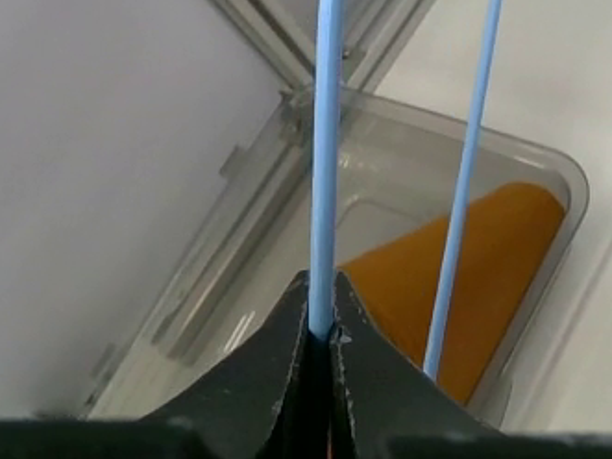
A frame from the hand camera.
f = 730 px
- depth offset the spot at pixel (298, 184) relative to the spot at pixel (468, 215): 0.24 meters
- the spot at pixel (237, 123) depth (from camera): 0.79 meters
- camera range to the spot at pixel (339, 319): 0.12 meters
